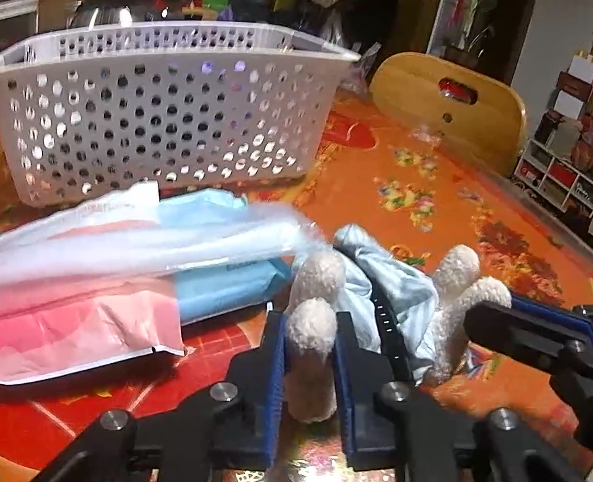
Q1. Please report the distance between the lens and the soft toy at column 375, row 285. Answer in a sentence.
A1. Along the camera's viewing axis, the soft toy at column 375, row 285 is 0.159 metres out.

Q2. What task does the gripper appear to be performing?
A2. Grasping a soft toy

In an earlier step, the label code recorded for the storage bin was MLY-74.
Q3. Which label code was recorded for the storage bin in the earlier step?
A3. The label code recorded for the storage bin was MLY-74.

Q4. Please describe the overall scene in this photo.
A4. A dark gripper is positioned around a pale, fuzzy soft toy dressed in light blue fabric on a table with a red and orange floral covering. Pink and blue soft packages lie to the left, with a light-coloured perforated basket behind them. A wooden chair and some shelving are visible in the background.

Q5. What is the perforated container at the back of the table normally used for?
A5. Holding or storing items

